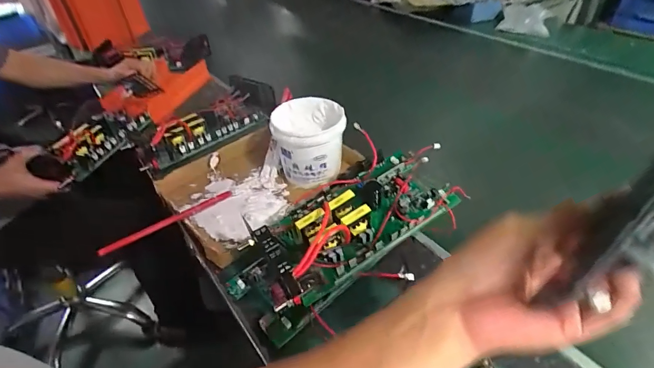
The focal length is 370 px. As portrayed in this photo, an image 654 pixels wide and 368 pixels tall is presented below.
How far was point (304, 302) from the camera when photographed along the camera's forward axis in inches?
17.58

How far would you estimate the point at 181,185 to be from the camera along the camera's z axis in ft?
2.242

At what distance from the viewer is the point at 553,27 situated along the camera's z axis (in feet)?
5.333

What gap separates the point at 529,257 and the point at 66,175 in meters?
0.759

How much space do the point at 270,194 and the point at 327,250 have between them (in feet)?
0.739

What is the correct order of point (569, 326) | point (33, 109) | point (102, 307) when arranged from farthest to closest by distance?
point (33, 109) → point (102, 307) → point (569, 326)

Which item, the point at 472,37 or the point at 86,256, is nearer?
the point at 86,256

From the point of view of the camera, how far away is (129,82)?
2.838 feet

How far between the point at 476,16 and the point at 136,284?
1525mm

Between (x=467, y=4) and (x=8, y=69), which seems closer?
(x=8, y=69)

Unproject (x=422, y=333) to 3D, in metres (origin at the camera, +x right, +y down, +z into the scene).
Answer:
(0.062, 0.097, 0.240)

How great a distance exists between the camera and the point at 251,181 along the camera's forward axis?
2.201ft

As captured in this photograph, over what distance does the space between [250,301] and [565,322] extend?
0.376 m

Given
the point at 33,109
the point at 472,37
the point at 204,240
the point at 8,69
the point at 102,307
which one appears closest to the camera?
the point at 204,240

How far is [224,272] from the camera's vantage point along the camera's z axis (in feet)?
1.769

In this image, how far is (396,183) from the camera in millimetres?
538

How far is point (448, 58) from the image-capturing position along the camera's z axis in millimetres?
1564

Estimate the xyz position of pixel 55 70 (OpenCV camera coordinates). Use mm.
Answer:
(-699, -291, 958)

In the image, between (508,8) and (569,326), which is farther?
(508,8)

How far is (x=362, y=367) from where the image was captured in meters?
0.249

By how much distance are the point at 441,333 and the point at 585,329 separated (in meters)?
0.087

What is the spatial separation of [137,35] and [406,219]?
1.194 metres

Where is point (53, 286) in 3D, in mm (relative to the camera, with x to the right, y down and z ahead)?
(-872, 327, 1189)
